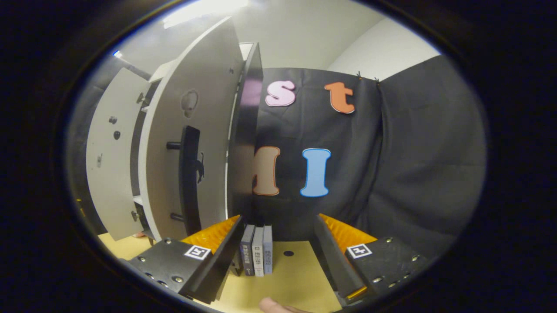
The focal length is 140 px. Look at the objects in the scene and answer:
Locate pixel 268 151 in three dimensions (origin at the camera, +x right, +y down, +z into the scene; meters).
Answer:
(-0.064, -0.053, 0.796)

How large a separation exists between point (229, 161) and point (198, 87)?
0.726ft

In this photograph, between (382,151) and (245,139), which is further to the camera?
(382,151)

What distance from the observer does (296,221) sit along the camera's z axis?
0.816 metres

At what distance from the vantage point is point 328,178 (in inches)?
31.36

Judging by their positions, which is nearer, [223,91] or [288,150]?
[223,91]

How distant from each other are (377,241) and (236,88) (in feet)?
1.525

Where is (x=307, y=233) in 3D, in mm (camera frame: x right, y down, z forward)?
(190, 574, 820)

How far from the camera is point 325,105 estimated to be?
2.586 feet

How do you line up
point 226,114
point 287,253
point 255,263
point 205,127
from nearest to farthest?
point 205,127 < point 226,114 < point 255,263 < point 287,253

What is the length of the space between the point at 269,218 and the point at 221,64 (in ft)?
2.955

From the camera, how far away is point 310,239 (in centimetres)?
82.3

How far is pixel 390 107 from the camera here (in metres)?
0.663

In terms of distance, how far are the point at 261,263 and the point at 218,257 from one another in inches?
21.27

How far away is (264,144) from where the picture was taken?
0.804 metres

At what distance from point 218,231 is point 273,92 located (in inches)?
35.63

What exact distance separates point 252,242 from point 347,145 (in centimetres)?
77.2

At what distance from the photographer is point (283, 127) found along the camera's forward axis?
804mm

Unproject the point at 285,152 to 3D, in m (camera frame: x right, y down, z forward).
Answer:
(0.037, -0.048, 0.804)

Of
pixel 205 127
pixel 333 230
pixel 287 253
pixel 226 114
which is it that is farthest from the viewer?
pixel 287 253

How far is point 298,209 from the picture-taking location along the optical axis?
0.810 metres

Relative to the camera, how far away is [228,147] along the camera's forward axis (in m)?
0.353

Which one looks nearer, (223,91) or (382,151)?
(223,91)
